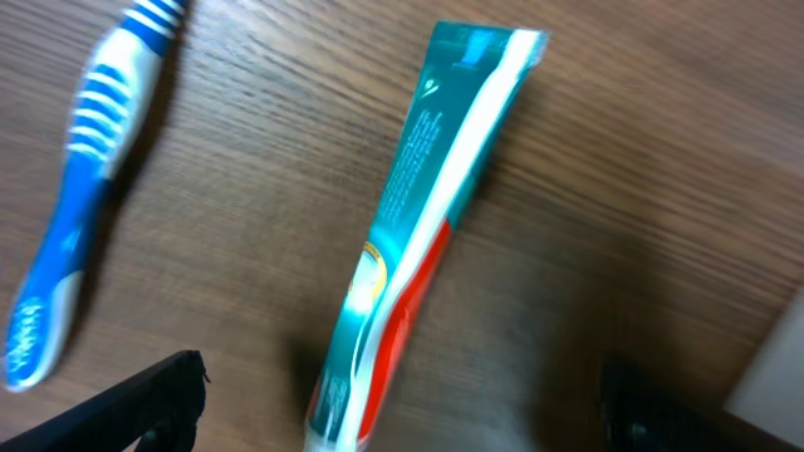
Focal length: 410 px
Q: Where, right or left, would the toothbrush at x=121, y=73 be in a top-bottom flipped copy of the picture?
A: Left
Q: From the viewpoint of someone facing the lens, which side is the toothpaste at x=481, y=58 on when compared to the toothbrush at x=121, y=73, left or right?
A: Left
